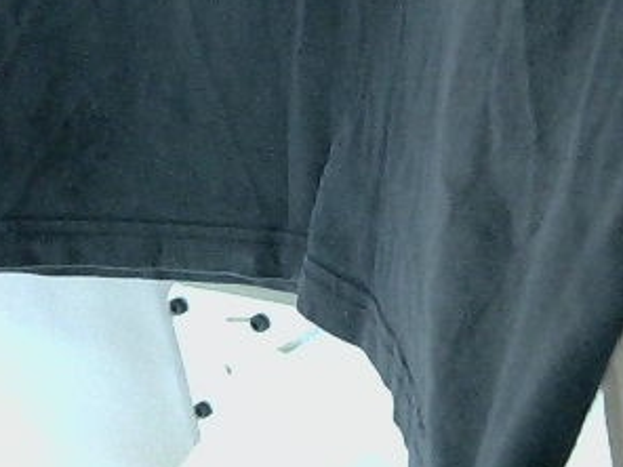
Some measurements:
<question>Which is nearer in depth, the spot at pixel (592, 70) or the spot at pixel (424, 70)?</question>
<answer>spot at pixel (592, 70)</answer>
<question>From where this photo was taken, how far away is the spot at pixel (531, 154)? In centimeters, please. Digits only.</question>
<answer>20.7</answer>
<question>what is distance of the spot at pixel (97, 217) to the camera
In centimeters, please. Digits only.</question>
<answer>36.8</answer>
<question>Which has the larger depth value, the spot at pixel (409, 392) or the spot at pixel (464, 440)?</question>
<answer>spot at pixel (409, 392)</answer>
